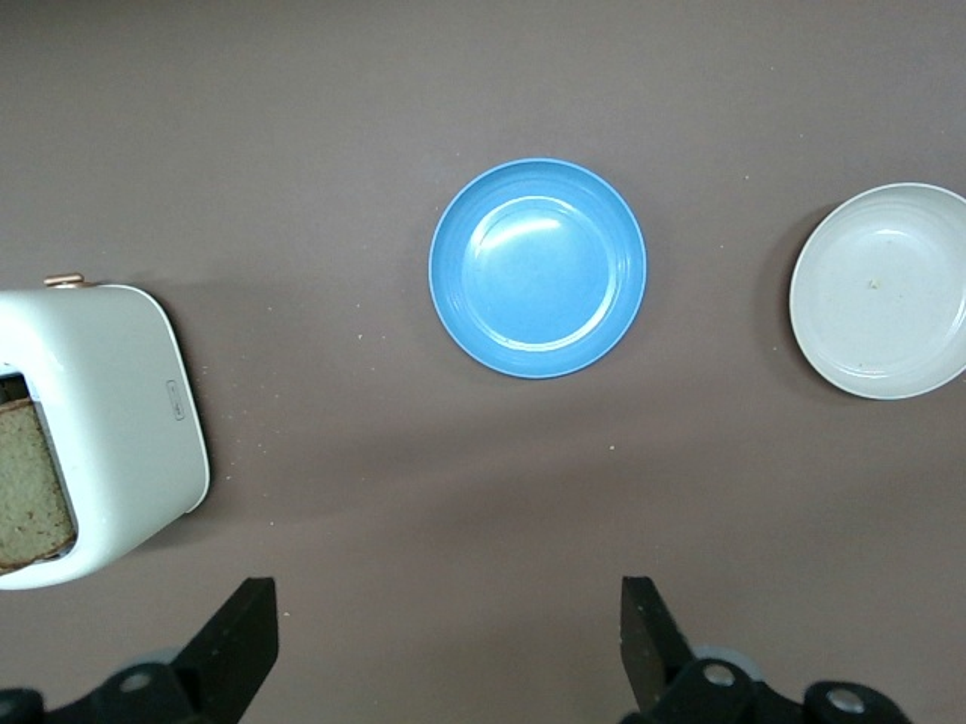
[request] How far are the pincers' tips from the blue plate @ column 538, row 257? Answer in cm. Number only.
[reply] 42.4
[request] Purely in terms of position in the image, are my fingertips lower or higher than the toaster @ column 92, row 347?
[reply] lower
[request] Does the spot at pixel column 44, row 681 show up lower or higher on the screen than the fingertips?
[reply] lower
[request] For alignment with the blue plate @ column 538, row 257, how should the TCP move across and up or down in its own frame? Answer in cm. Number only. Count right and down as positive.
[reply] 5.7, -13.2
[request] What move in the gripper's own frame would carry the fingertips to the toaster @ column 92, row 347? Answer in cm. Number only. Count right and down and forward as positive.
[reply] -29.2, -5.3, 28.3
